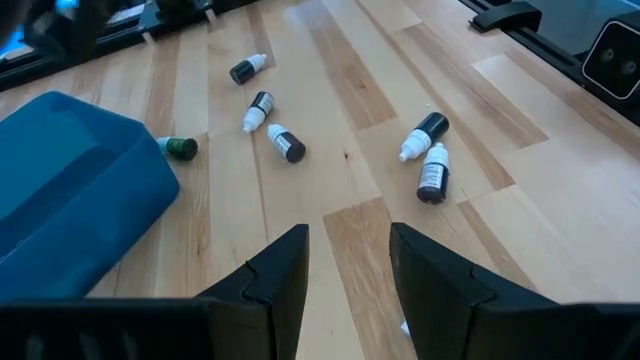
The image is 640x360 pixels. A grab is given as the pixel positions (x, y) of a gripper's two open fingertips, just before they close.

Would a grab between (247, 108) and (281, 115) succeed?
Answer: Yes

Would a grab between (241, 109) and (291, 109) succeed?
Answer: Yes

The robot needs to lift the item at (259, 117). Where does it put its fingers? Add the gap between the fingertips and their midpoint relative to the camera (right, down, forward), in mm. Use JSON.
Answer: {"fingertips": [[243, 115], [283, 112]], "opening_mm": 43, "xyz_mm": [-59, -69, 324]}

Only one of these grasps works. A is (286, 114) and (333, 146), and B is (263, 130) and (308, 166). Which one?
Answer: B

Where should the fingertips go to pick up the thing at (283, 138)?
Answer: [[267, 159], [302, 134]]

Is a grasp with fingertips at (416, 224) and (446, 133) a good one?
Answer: No

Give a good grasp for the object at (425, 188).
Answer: [[412, 173], [460, 185]]

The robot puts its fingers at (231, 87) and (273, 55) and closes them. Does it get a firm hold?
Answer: Yes

